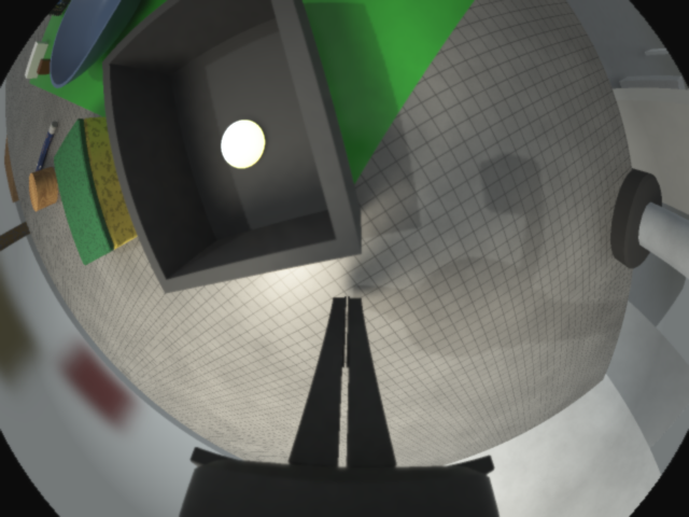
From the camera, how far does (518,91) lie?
8.5 centimetres

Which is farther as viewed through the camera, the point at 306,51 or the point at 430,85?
the point at 430,85

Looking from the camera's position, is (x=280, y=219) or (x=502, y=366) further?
(x=502, y=366)

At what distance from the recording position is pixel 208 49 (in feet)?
0.27

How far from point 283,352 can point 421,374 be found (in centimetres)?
11.5

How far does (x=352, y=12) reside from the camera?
2.99 inches

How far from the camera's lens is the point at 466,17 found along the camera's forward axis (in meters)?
0.07

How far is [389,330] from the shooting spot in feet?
0.52

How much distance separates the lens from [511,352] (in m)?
0.17

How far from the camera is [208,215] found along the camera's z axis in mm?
126

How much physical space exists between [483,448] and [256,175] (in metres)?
0.51

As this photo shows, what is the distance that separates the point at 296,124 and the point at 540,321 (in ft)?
0.75

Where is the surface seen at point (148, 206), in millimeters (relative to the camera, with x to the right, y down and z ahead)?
(-90, -24, 81)

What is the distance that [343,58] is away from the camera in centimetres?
8.9

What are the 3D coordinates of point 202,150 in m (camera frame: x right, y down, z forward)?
(-0.080, -0.061, 0.109)

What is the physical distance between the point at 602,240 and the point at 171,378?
48.3cm

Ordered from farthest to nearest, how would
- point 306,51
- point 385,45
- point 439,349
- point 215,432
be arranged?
point 215,432 → point 439,349 → point 385,45 → point 306,51
